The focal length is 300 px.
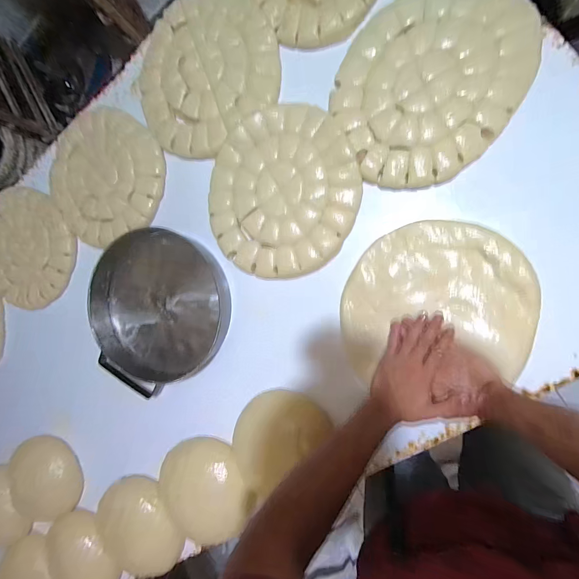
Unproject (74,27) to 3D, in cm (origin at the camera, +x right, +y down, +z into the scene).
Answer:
(-93.5, -113.6, 129.2)

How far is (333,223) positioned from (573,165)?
36.6 cm

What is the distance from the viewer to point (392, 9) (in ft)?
1.61

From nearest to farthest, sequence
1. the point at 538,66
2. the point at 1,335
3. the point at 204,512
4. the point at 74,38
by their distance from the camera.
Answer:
1. the point at 538,66
2. the point at 204,512
3. the point at 1,335
4. the point at 74,38

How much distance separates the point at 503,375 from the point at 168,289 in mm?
639

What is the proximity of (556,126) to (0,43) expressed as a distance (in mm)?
2012

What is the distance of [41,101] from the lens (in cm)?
137.2

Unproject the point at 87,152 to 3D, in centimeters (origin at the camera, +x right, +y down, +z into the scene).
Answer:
(-44.3, -30.2, 65.4)

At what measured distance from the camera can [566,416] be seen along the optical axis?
0.32 meters

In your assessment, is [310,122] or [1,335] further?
[1,335]

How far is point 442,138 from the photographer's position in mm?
479

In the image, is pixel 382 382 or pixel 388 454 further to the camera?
pixel 388 454

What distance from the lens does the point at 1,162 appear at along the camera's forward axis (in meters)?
1.21

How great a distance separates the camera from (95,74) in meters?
1.45

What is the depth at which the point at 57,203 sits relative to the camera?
2.264 feet

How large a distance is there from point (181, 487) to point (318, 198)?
65.2 cm

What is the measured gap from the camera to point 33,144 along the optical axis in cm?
131.5

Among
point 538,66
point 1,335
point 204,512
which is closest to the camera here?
point 538,66

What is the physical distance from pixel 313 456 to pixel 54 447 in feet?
2.76

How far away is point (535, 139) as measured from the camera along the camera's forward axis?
0.46m

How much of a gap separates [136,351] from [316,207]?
50.9 centimetres

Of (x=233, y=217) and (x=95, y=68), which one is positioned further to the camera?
(x=95, y=68)

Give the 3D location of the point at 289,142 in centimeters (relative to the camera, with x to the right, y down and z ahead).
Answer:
(0.0, -26.7, 54.3)
